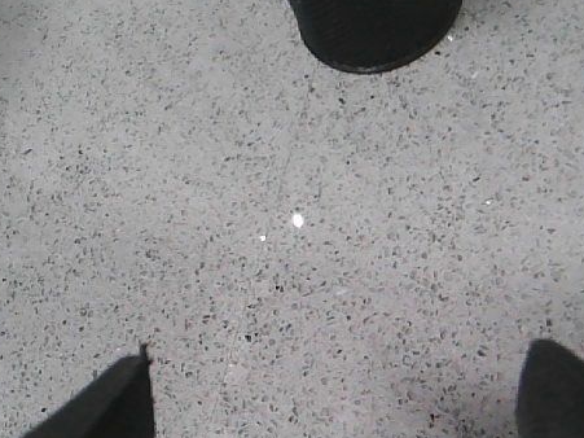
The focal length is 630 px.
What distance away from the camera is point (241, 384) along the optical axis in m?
0.263

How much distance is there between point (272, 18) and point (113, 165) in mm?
112

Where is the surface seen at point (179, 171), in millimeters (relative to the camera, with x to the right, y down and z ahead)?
(-55, -23, 317)

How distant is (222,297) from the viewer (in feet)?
0.926

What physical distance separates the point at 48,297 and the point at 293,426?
0.459 feet

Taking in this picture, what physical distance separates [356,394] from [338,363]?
14 mm

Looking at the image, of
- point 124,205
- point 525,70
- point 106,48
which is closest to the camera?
point 525,70

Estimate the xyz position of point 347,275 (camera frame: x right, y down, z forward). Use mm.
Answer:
(24, 24, 266)

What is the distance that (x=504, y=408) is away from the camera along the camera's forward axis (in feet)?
0.740

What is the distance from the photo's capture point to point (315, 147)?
0.296m

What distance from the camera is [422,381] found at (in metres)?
0.239

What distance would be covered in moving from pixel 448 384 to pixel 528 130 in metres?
0.112

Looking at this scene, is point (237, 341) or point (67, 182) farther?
point (67, 182)

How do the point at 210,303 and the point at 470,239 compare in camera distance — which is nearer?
the point at 470,239

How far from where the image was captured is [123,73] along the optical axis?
0.356 m

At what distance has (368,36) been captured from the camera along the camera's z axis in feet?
0.942

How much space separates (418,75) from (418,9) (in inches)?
1.14

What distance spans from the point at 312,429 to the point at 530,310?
0.095m

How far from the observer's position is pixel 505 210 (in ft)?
0.831

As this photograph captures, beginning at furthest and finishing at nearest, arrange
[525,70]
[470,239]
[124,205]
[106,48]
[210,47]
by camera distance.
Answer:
[106,48]
[210,47]
[124,205]
[525,70]
[470,239]

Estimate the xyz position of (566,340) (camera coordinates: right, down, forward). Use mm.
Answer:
(101, 44, 227)

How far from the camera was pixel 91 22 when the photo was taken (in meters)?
0.381

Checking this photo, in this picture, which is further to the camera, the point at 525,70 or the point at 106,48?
the point at 106,48
